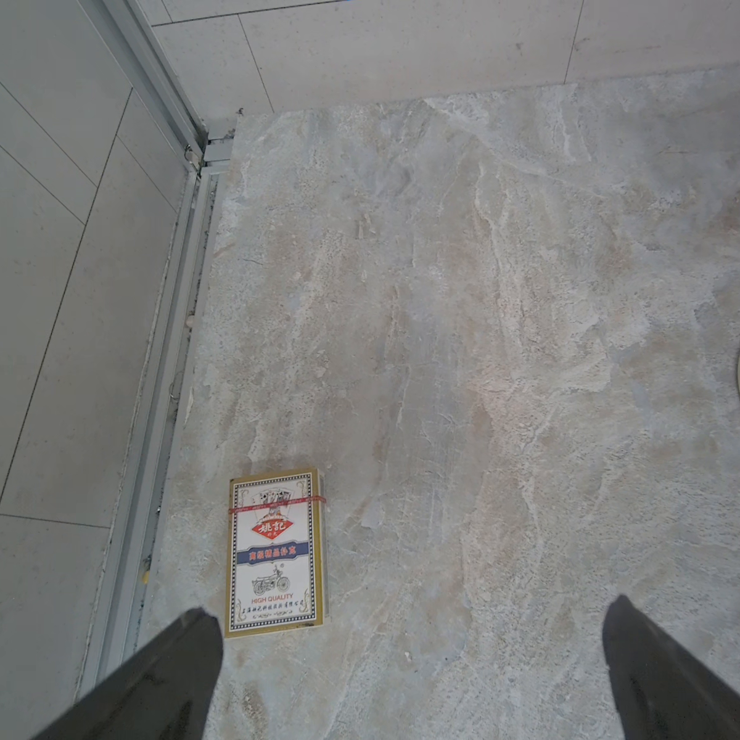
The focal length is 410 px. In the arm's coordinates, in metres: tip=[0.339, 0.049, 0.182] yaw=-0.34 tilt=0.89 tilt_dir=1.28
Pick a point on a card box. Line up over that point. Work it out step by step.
Card box: pixel (276, 552)
Spot straight below the gripper: (434, 599)
Gap right in the picture: about -0.095 m
Gap up in the picture: about 0.026 m
Picture right, in the arm's axes = (cos(yaw), sin(yaw)) = (cos(-0.34), sin(-0.34)) = (0.943, -0.333)
Picture up, in the arm's axes = (-sin(yaw), cos(yaw)) = (0.333, 0.943)
Move = gap right * picture right + gap up * picture up = -0.095 * (0.943, -0.333) + 0.026 * (0.333, 0.943) = (-0.081, 0.056) m
New position = tip + move = (0.339, 0.049) + (-0.081, 0.056) = (0.258, 0.105) m
Distance to move = sqrt((-0.081)^2 + 0.056^2) = 0.098 m
Lined up before moving (within 0.02 m)? 0.098 >= 0.02, so no
